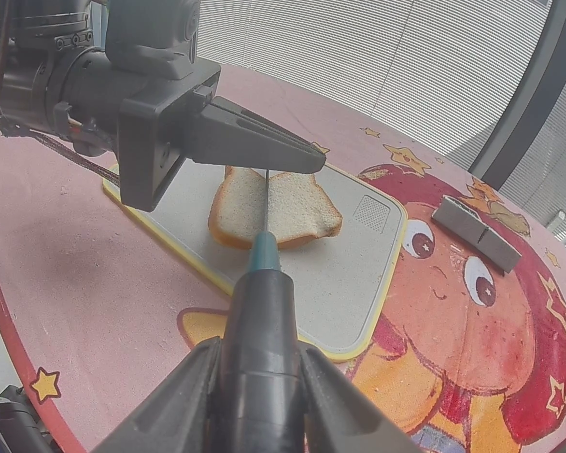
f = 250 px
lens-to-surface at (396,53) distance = 675 millimeters
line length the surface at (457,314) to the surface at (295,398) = 193 millimeters
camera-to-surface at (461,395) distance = 140 millimeters
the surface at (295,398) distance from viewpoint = 64 millimeters
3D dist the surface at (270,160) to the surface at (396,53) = 838 millimeters
